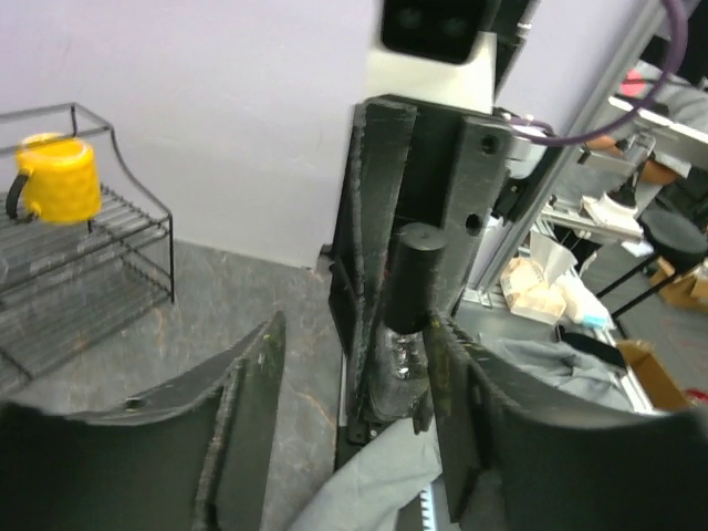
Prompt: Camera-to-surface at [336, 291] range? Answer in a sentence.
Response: The depth is 21.7 centimetres.

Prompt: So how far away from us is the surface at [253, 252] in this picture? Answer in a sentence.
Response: That's 86.2 centimetres.

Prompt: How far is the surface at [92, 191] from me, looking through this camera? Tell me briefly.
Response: Roughly 56.9 centimetres.

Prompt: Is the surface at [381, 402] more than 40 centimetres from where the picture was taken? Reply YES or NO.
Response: NO

